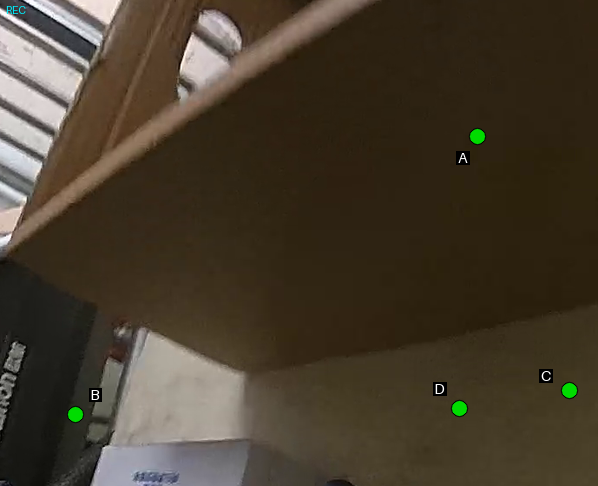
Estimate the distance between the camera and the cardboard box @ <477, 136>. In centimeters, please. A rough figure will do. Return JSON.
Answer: {"answer_cm": 12}
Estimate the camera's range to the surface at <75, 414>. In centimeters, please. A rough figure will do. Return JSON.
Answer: {"answer_cm": 49}
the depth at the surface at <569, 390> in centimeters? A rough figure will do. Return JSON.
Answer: {"answer_cm": 16}
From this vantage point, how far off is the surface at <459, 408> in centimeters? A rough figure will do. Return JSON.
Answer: {"answer_cm": 18}
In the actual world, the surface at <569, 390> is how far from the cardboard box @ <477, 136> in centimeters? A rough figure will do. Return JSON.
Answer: {"answer_cm": 8}
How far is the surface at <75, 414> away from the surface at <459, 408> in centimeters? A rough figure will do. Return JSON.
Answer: {"answer_cm": 39}
